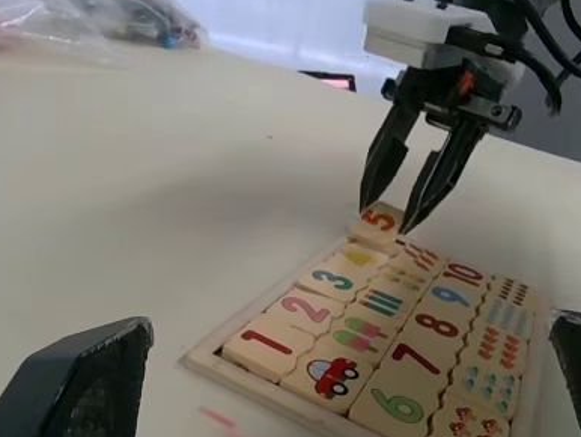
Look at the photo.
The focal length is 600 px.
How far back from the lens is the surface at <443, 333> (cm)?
27.5 centimeters.
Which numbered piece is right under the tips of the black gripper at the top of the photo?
The piece with the number 5 is under the gripper's tips.
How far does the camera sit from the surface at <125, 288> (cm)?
25.5 centimeters.
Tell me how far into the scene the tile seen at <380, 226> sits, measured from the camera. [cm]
37.4 centimeters.
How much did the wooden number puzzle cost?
Can't tell from the photo.
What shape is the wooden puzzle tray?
The wooden puzzle tray is rectangular.
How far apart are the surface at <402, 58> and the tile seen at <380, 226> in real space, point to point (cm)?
11.0 centimeters.
